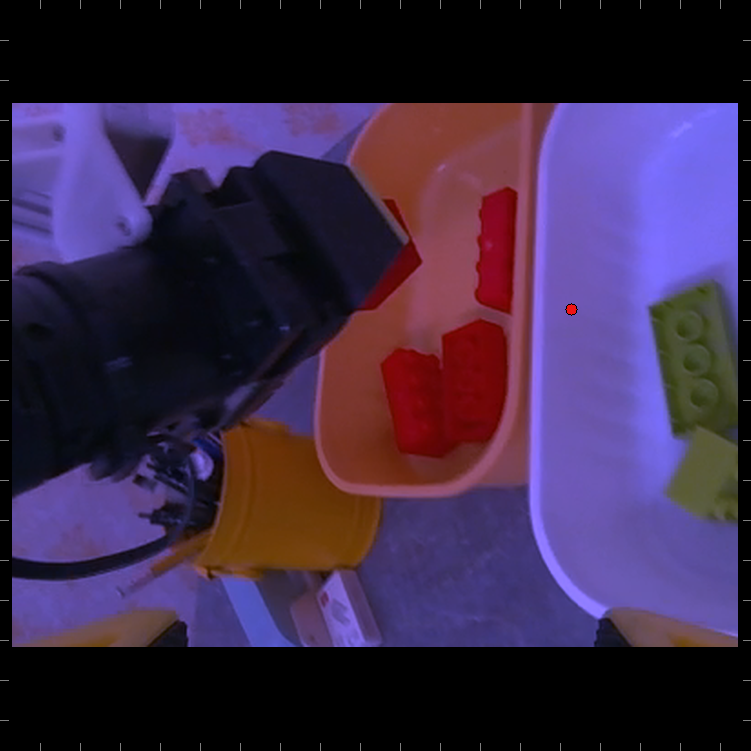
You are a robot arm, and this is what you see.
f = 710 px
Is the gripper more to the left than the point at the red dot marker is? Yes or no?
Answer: yes
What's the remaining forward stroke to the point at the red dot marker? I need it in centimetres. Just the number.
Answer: 23.2
